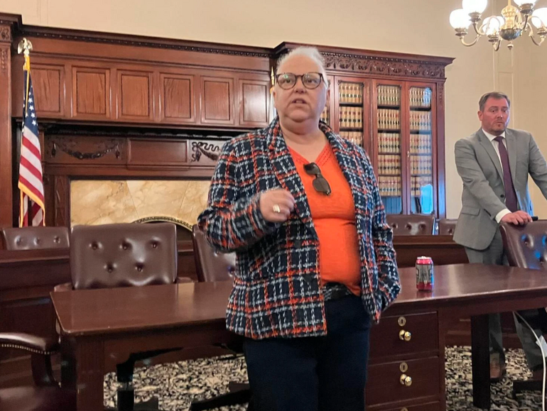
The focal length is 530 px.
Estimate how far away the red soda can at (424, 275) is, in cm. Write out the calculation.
Endpoints: (424, 256), (425, 291)
True size ≈ 13.2 cm
Apparent size = √((425 - 424)² + (291 - 256)²) = 35 px
Depth = focal length × true size / apparent size = 530 × 13.2 / 35 = 199.9 cm
